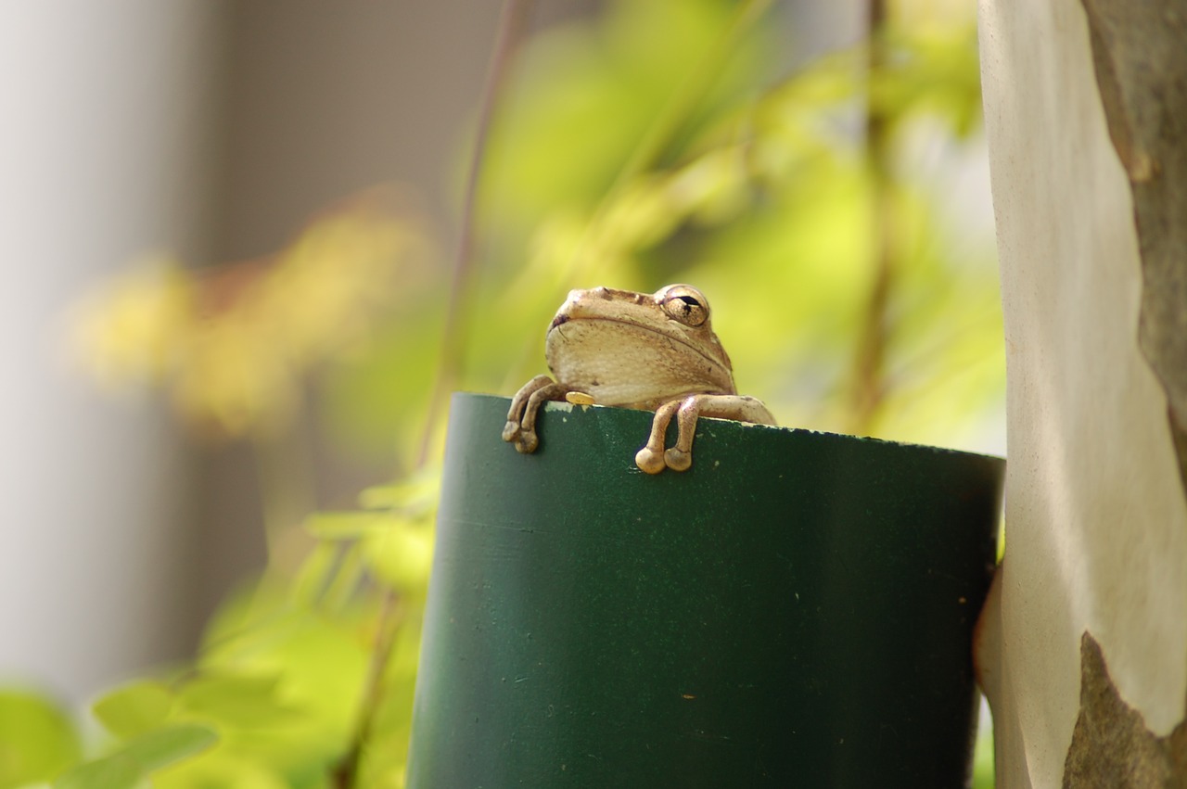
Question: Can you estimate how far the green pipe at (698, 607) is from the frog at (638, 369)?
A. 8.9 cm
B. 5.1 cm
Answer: B

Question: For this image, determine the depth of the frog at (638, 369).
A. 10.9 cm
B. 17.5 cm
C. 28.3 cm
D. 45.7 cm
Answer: C

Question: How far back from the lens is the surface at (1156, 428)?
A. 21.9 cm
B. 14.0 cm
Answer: A

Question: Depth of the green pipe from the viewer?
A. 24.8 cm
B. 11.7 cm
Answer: A

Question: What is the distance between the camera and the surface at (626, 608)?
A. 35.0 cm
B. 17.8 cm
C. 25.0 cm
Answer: C

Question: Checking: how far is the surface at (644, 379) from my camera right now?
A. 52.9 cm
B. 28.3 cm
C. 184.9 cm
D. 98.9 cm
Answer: B

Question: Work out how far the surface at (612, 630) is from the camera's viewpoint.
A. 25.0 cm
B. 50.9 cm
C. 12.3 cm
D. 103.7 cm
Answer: A

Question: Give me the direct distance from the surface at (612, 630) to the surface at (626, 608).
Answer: 0.4 cm

